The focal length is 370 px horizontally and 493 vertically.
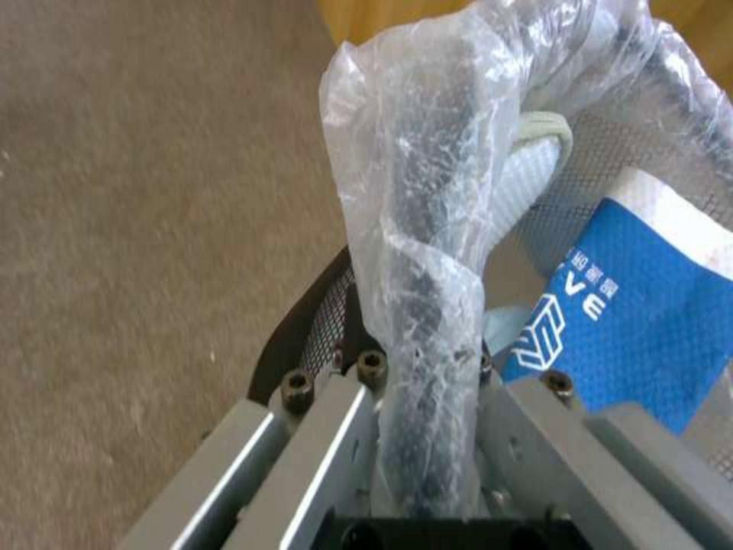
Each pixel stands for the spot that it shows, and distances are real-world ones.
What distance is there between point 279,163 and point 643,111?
0.454m

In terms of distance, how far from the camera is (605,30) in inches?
4.75

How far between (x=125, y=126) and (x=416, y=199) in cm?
51.6

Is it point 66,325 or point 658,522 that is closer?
point 658,522

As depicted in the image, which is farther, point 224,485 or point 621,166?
point 621,166

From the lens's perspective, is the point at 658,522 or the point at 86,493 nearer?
the point at 658,522

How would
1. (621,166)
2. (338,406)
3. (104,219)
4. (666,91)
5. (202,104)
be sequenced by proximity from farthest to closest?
(202,104) → (104,219) → (621,166) → (666,91) → (338,406)

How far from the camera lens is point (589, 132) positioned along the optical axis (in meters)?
0.152

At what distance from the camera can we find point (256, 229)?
18.68 inches

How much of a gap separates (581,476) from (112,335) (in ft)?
1.425

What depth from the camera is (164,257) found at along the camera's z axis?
1.402 ft

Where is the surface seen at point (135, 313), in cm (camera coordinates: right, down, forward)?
(-24.7, 2.9, 39.5)

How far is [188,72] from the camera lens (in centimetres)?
54.0

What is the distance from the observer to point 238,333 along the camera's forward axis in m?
0.419

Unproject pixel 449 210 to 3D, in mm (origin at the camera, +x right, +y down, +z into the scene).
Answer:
(21, -13, 96)

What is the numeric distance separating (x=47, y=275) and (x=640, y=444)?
49.9 cm

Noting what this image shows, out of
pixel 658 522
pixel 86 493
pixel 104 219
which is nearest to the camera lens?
pixel 658 522

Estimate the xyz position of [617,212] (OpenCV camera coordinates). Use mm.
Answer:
(112, -21, 164)

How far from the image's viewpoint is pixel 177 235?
0.441 metres

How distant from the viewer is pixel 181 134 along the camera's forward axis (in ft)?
1.627

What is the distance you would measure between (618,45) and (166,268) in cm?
43.5

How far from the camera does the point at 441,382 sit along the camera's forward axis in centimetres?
9.2

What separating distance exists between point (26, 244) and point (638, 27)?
526 mm
